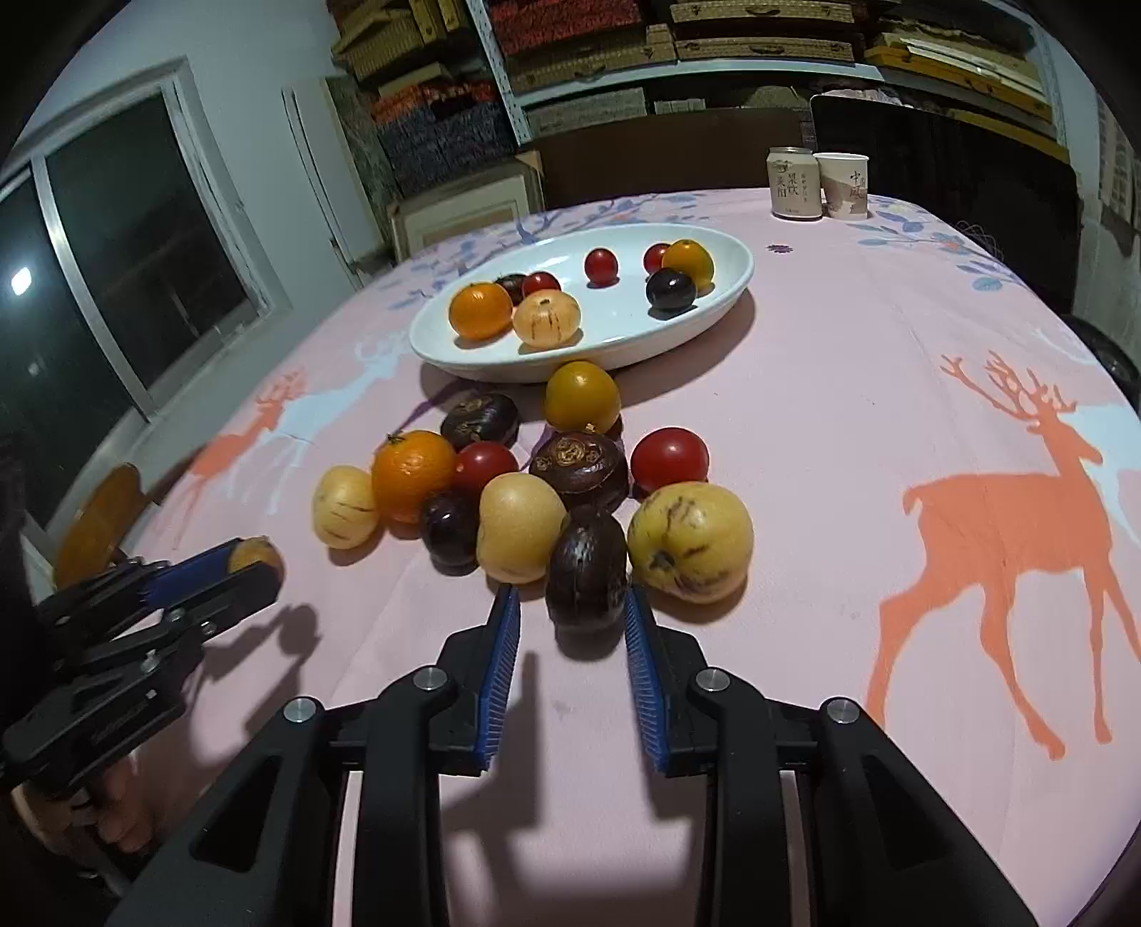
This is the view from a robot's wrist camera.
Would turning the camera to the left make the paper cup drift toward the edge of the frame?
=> yes
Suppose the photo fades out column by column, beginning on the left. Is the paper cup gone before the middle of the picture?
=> no
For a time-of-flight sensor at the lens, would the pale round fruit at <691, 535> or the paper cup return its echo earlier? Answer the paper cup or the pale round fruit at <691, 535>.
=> the pale round fruit
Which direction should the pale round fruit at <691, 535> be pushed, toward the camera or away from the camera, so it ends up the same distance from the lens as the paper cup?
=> away from the camera
